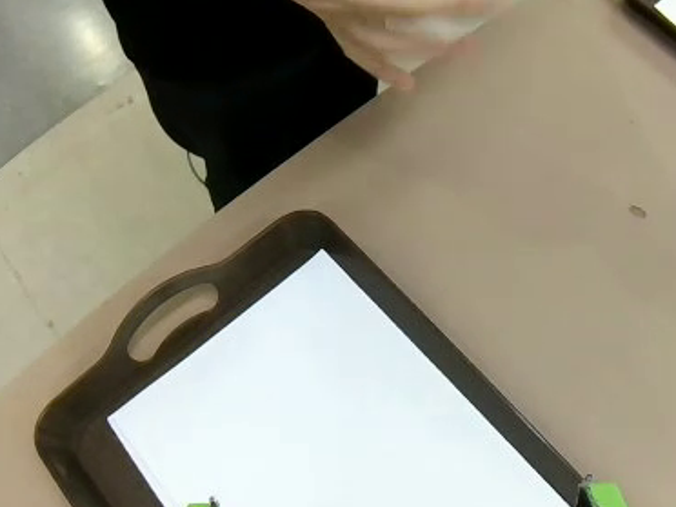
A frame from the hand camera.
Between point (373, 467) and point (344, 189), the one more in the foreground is point (373, 467).
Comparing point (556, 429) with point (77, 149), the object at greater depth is point (77, 149).
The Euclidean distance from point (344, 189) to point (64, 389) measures twenty-nine centimetres.
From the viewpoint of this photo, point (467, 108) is fifty-nine centimetres away.
